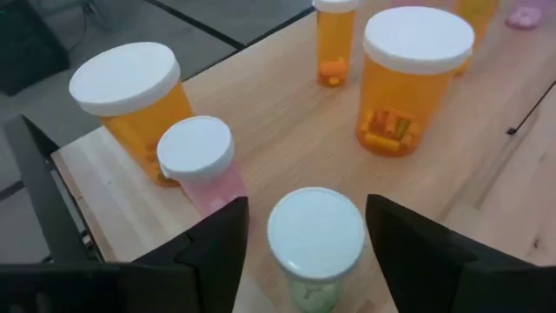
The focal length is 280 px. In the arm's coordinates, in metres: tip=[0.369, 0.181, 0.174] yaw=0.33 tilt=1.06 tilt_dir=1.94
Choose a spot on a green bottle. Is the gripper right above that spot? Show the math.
Green bottle: pixel (314, 248)
Spot straight below the gripper: (306, 243)
Error right in the image ~ 0.000 m
Error up in the image ~ -0.028 m
Image right, in the arm's axes = (cos(yaw), sin(yaw)) = (cos(0.33), sin(0.33)) = (0.946, 0.324)
Image up, in the arm's axes = (-sin(yaw), cos(yaw)) = (-0.324, 0.946)
Move = error right * image right + error up * image up = 0.000 * (0.946, 0.324) + (-0.028) * (-0.324, 0.946) = (0.009, -0.026) m
New position = tip + move = (0.369, 0.181) + (0.009, -0.026) = (0.378, 0.155) m
Distance to move = sqrt(0.009**2 + (-0.026)**2) = 0.028 m
Lined up (within 0.02 m)? 0.028 >= 0.02, so no
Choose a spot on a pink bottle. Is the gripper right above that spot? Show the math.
Pink bottle: pixel (202, 165)
Spot straight below the gripper: (306, 243)
Error right in the image ~ -0.034 m
Error up in the image ~ 0.001 m
Image right, in the arm's axes = (cos(yaw), sin(yaw)) = (cos(0.33), sin(0.33)) = (0.946, 0.324)
Image up, in the arm's axes = (-sin(yaw), cos(yaw)) = (-0.324, 0.946)
Move = error right * image right + error up * image up = -0.034 * (0.946, 0.324) + 0.001 * (-0.324, 0.946) = (-0.032, -0.010) m
New position = tip + move = (0.369, 0.181) + (-0.032, -0.010) = (0.337, 0.171) m
Distance to move = sqrt((-0.032)**2 + (-0.010)**2) = 0.034 m
Lined up (within 0.02 m)? 0.034 >= 0.02, so no
